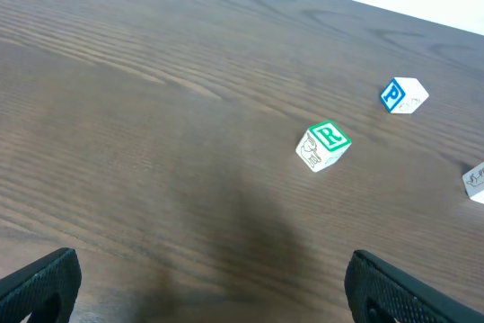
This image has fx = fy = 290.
Input: Distance of the white block near [479, 178] from the gripper fingertips, in centimetres?
Output: 30.9 cm
